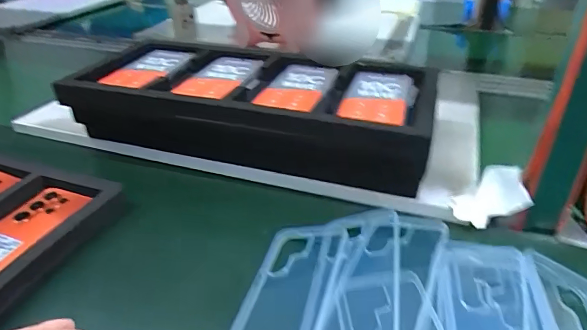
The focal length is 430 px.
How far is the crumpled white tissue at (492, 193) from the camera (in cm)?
49.2
